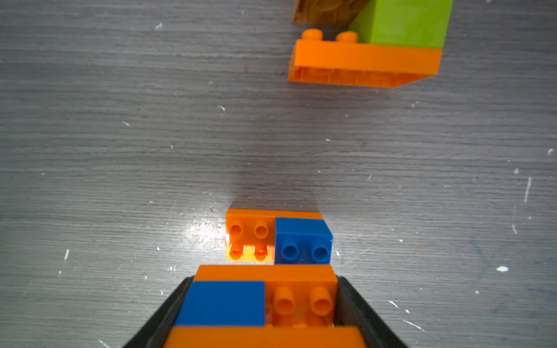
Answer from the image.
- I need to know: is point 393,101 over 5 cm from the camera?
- Yes
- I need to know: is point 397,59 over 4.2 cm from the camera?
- Yes
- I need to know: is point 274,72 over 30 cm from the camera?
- No
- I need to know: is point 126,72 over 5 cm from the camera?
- Yes
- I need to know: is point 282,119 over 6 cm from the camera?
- Yes
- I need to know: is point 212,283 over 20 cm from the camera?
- No
